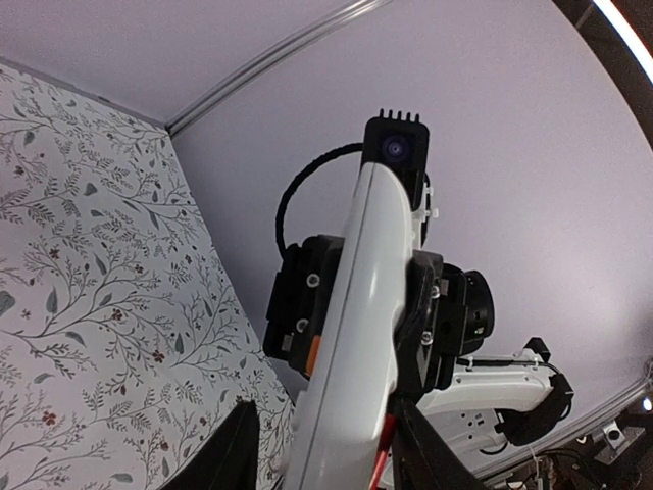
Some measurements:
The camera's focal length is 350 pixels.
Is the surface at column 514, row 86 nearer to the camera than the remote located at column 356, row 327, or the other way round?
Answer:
remote located at column 356, row 327
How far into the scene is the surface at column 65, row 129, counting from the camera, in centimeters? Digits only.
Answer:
40.0
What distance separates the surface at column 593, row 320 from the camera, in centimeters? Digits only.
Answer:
55.3
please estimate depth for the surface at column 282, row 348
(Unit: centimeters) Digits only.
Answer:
17.3
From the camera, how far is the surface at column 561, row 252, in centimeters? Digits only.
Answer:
57.7
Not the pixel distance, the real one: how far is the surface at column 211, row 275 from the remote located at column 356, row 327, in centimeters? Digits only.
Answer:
57.8
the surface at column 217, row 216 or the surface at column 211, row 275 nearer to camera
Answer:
surface at column 211, row 275
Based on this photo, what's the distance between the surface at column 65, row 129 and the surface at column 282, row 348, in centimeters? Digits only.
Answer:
47.9
